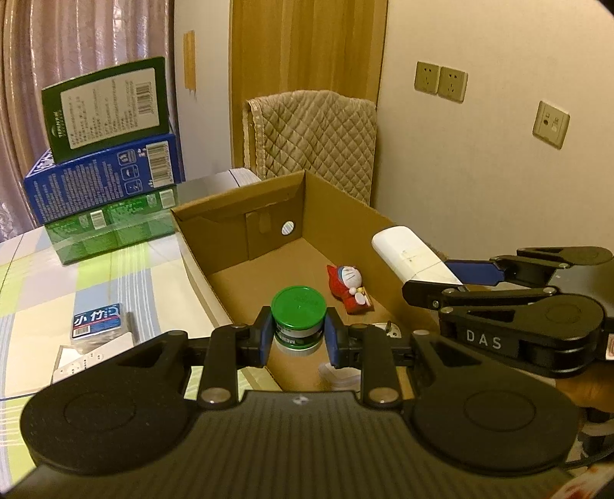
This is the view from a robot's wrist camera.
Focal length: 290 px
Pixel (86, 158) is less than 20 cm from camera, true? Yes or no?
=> no
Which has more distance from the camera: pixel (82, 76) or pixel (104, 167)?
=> pixel (104, 167)
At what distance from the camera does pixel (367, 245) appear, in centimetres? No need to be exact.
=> 37 cm
